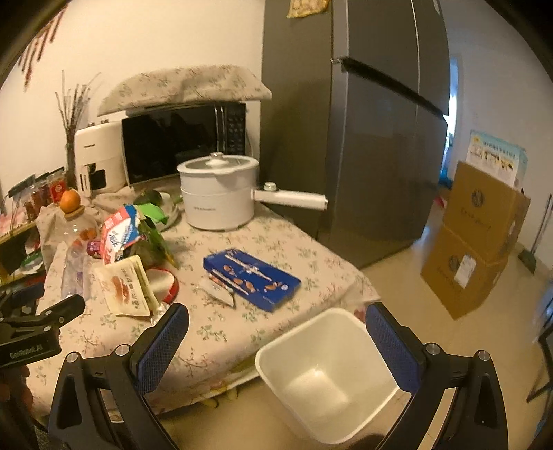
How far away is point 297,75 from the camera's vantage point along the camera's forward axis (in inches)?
23.83

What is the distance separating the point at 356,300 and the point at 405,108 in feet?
2.33

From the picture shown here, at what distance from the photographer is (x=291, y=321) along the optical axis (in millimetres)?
348

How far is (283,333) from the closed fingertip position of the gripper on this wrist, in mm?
257

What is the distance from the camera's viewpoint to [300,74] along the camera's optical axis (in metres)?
0.59

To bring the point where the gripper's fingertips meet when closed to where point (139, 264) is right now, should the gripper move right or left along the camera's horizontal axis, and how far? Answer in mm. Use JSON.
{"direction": "left", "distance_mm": 215}

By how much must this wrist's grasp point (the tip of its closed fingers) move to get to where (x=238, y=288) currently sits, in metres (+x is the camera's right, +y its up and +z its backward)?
(-0.070, -0.043, -0.238)

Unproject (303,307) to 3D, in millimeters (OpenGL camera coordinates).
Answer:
(46, -115, -365)

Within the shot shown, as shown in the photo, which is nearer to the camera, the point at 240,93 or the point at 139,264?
the point at 139,264

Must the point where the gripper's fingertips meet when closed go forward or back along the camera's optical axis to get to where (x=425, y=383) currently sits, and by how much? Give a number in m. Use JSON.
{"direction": "back", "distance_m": 0.083}

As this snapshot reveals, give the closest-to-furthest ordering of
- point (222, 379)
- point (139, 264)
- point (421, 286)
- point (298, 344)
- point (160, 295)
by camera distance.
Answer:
point (139, 264) < point (222, 379) < point (160, 295) < point (298, 344) < point (421, 286)

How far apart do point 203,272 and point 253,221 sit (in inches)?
10.27

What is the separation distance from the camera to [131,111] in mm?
467

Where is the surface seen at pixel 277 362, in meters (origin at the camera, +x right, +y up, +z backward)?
(-0.002, -0.241, -0.385)

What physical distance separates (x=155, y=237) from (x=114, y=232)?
0.289ft

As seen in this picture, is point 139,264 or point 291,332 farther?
point 291,332

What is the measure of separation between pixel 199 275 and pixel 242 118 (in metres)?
0.57

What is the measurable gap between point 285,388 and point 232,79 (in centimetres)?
95.8

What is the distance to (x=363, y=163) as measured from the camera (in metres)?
0.61

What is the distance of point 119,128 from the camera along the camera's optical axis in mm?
562

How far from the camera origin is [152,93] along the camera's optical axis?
17.97 inches

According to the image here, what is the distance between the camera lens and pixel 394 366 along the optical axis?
0.07 metres

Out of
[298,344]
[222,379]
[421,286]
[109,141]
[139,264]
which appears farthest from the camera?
[421,286]

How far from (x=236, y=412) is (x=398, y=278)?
87.8cm

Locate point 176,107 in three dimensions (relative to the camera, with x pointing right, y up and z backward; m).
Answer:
(-0.334, 0.448, -0.538)

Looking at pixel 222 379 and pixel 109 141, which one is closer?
pixel 222 379

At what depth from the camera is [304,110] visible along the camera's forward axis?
638 millimetres
